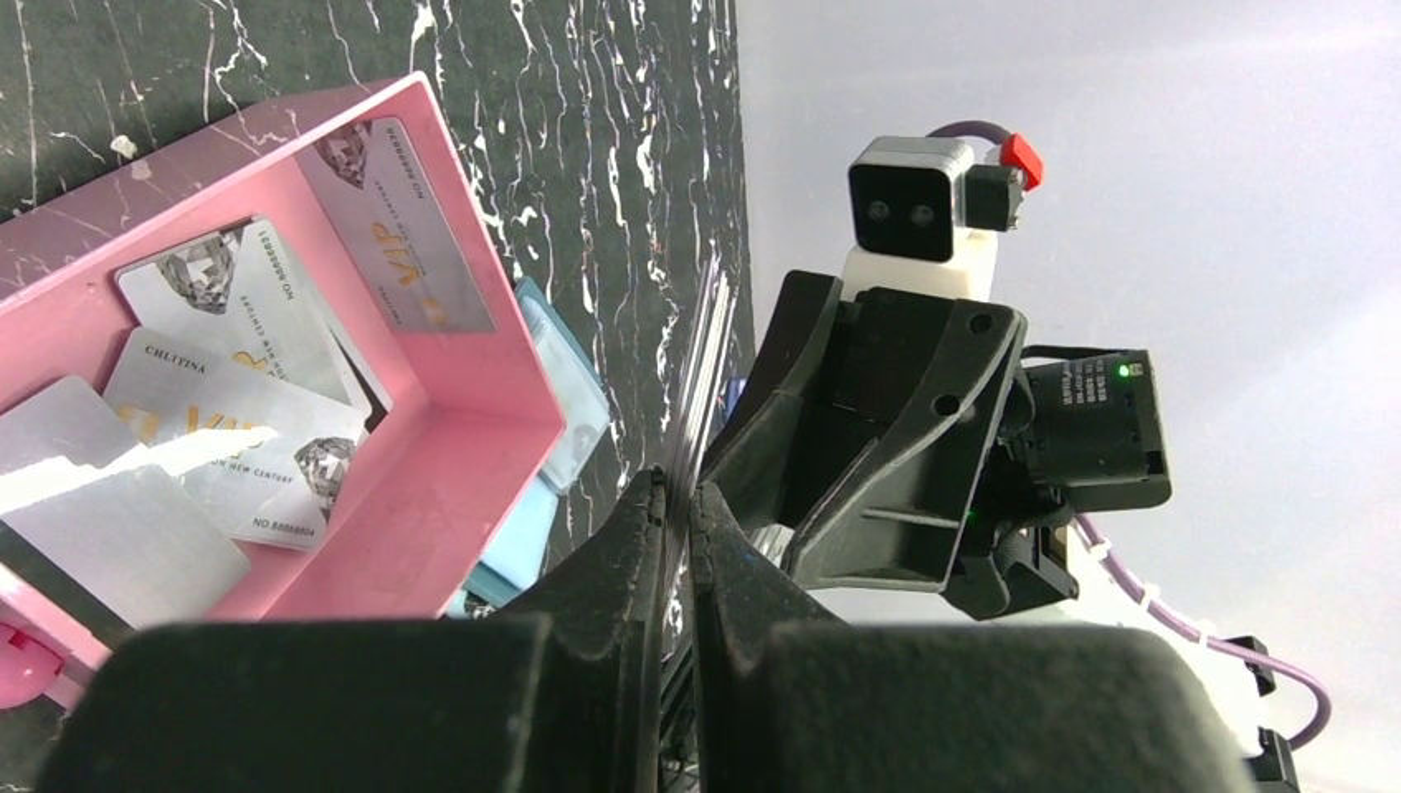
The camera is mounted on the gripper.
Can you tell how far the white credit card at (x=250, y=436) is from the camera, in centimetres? 23.8 centimetres
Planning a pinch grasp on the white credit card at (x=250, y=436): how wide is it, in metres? 0.045 metres
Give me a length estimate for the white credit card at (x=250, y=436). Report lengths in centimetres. 8.3 centimetres
